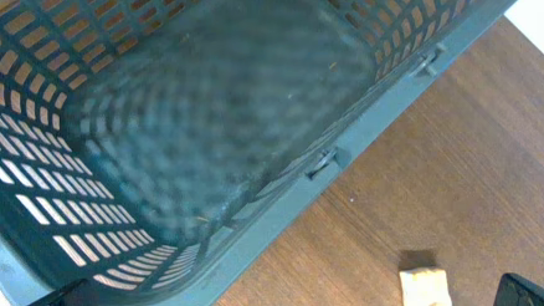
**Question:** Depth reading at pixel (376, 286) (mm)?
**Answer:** 501 millimeters.

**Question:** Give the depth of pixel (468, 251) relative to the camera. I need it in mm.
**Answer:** 520 millimeters.

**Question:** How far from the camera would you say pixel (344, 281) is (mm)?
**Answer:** 499 millimeters.

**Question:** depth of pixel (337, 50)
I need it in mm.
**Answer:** 543 millimeters.

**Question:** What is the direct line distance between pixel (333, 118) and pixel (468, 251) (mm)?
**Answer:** 255 millimeters.

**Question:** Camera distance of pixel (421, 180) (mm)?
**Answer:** 538 millimeters.

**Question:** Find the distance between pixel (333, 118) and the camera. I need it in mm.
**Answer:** 517 millimeters.

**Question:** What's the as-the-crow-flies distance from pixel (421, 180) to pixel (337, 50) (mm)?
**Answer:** 211 millimeters.

